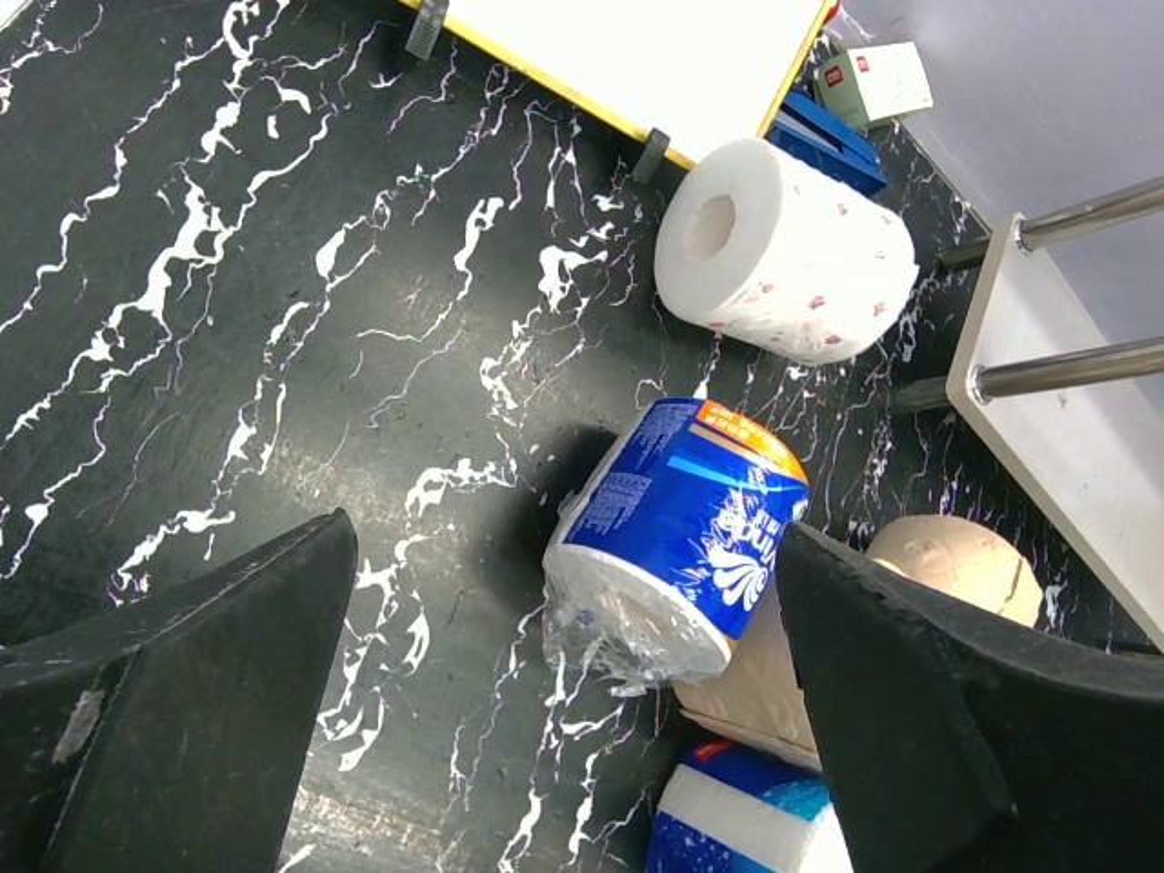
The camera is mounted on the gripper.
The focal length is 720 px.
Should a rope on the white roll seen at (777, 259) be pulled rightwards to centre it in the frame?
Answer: no
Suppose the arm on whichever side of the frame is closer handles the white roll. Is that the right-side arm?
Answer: yes
